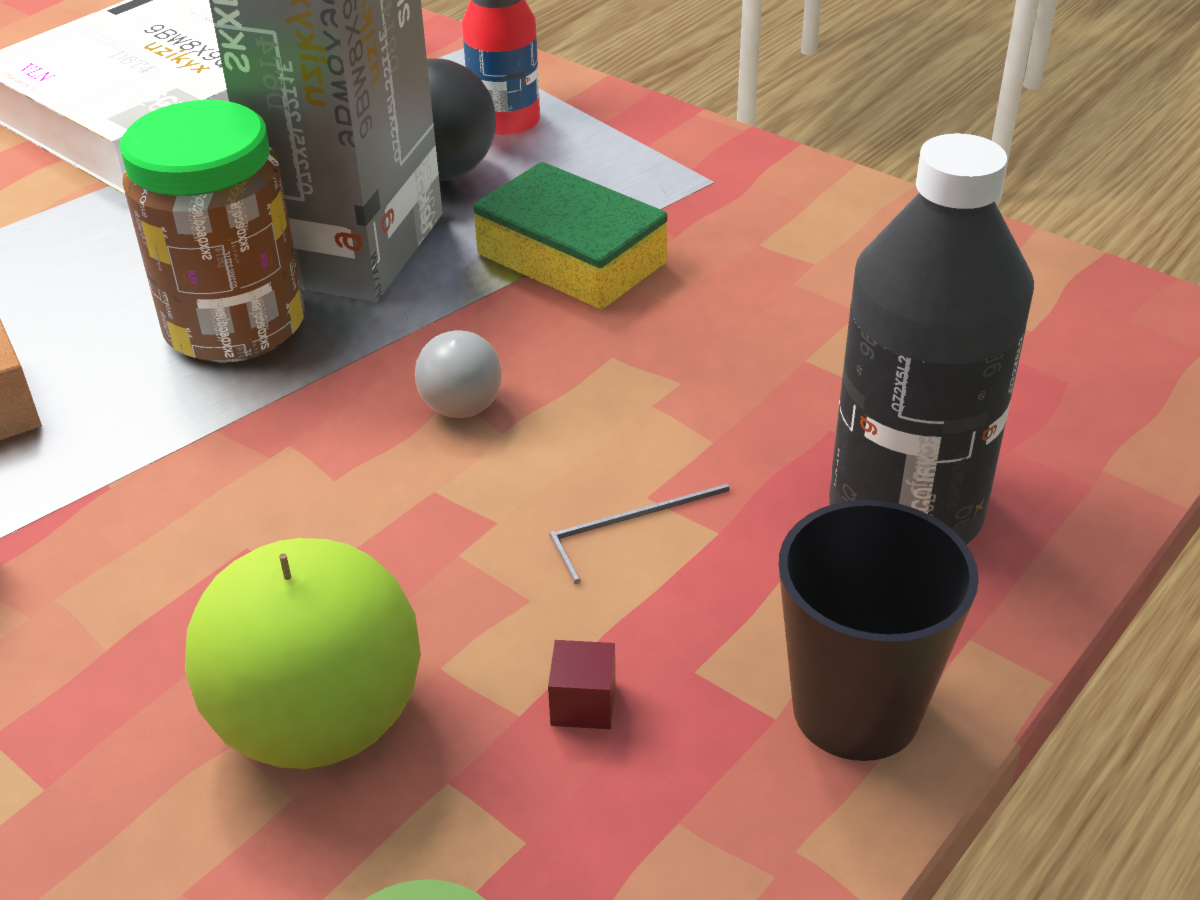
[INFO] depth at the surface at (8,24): 1007 millimetres
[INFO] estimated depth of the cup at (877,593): 540 millimetres
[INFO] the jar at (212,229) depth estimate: 658 millimetres
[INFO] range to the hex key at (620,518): 623 millimetres
